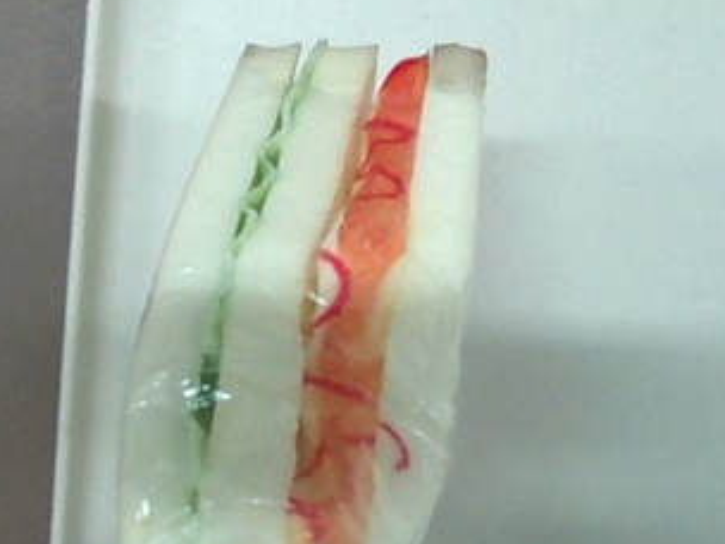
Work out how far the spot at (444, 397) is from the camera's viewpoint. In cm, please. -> 14.0 centimetres
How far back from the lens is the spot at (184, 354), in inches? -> 5.5 inches
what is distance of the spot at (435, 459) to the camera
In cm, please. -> 13.4 centimetres
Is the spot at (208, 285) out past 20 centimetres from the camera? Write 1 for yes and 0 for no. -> 0
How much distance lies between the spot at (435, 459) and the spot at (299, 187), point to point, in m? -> 0.052 metres
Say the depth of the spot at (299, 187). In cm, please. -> 15.8 centimetres
